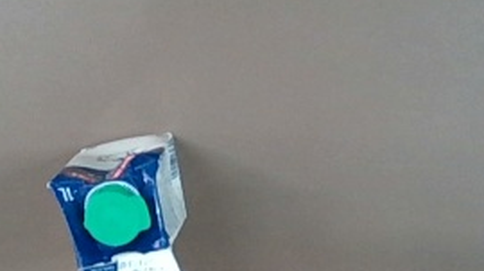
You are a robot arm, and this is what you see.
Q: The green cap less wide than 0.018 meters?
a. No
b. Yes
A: a. No
